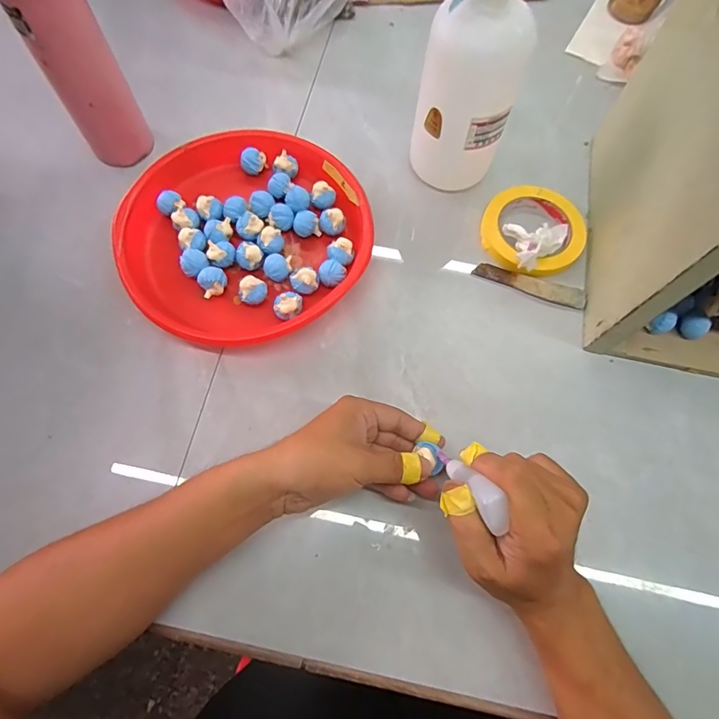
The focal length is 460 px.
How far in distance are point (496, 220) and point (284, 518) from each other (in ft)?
1.238

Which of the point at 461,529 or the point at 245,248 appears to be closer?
the point at 461,529

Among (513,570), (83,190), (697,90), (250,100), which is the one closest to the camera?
(513,570)

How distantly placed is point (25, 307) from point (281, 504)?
324 millimetres

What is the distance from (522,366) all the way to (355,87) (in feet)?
1.374

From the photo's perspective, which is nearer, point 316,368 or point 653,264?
point 653,264

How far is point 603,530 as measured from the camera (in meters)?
0.407

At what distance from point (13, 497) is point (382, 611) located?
0.333 m

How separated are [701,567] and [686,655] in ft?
0.233

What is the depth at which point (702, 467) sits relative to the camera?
0.424 m

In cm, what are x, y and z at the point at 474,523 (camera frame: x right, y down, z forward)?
(7.8, 11.1, 31.1)

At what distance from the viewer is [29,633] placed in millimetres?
296

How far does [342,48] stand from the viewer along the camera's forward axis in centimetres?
61.0

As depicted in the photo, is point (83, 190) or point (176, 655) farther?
point (176, 655)

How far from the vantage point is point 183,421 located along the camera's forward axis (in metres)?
0.425

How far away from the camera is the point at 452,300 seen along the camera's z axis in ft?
1.561

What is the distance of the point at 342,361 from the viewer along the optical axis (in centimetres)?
45.3

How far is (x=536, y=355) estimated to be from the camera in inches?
17.80

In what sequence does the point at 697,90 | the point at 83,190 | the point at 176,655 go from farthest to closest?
the point at 176,655
the point at 83,190
the point at 697,90

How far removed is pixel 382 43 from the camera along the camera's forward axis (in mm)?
616

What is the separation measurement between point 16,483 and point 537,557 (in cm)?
43.1

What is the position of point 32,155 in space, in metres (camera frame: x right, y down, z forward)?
(-0.372, -0.232, 0.521)

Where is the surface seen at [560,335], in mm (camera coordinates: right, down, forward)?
(203, -25, 464)
